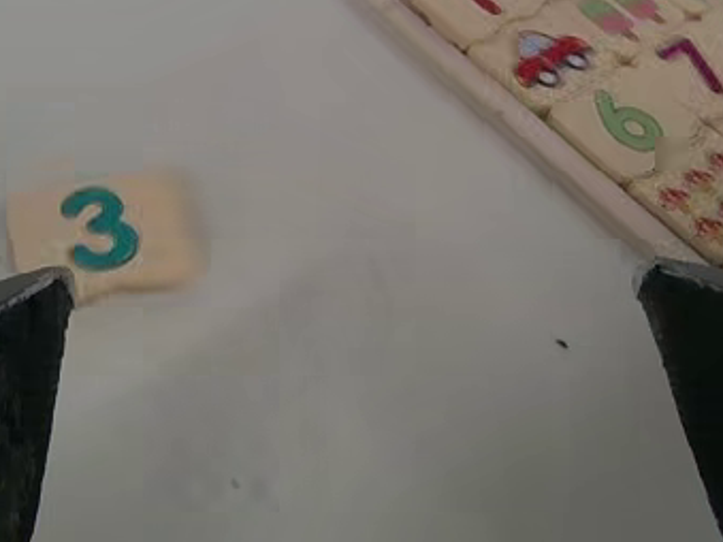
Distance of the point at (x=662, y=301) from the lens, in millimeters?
101
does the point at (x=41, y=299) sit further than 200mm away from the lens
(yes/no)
no
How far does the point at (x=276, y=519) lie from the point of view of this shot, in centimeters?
14.5
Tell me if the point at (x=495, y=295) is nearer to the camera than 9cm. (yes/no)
no
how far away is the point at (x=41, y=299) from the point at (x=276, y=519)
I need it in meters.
0.071
